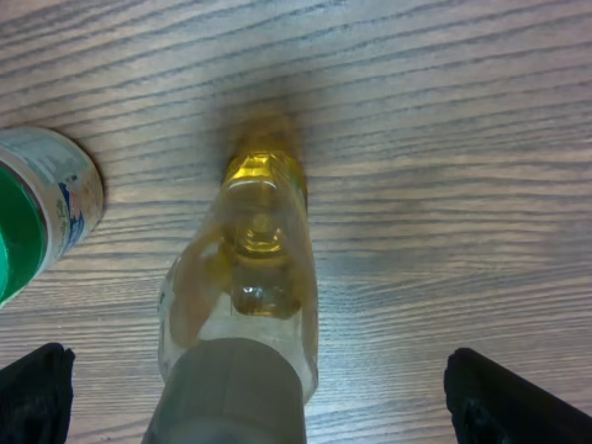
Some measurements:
Q: Looking at this photo, what's the depth of point (454,253) (centimetres)?
A: 23.2 centimeters
Q: Estimate the camera's range to point (202,188). [centimetres]
A: 21.5 centimeters
Q: distance from camera to point (79,418) (centimetres)?
A: 27.1 centimeters
Q: From this vantage point, how far off is point (444,210) (centimetres)?
A: 22.3 centimeters
Q: how far away is point (133,86) from the camera in this shot
[centimetres]
A: 19.6 centimeters
Q: What distance separates point (417,173) from the camera (centimetres)?
A: 21.5 centimeters
Q: Is the camera more than 38 centimeters away from point (306,57)?
A: Nope
Q: Any idea how far point (444,210) is from point (454,253) (centimetres)?
A: 2.7 centimeters
